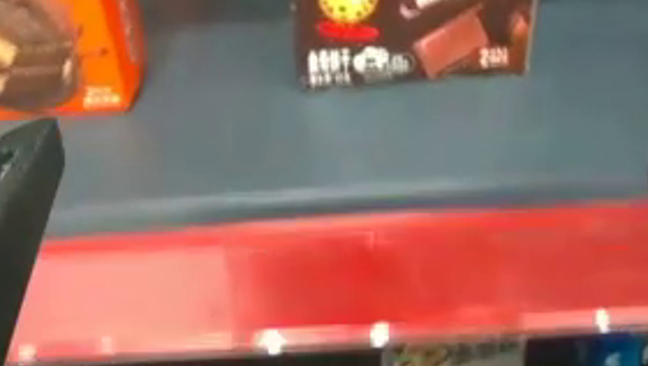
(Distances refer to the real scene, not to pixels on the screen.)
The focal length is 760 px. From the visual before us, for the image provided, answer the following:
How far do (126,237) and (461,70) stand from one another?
129mm

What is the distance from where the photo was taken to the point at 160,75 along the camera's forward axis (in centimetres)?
26.9

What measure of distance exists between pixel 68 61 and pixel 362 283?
0.381ft

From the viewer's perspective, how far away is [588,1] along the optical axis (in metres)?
0.313

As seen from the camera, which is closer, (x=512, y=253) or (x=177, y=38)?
(x=512, y=253)

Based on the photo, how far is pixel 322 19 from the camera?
9.87 inches

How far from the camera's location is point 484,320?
22.0 cm

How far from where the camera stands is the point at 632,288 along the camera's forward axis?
21.9cm

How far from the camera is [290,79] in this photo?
26.6 cm

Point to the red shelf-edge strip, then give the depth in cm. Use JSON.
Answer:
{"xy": [248, 290], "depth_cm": 21.2}

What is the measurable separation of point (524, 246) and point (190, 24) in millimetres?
164

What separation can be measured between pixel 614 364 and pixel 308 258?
0.404 m

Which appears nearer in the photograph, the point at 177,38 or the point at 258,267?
the point at 258,267

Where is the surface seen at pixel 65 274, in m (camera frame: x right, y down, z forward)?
(-0.073, 0.026, 0.208)

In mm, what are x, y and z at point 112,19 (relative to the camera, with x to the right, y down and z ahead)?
(-67, -51, 233)

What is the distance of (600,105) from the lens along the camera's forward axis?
25.0 cm

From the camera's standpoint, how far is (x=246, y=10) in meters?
0.314
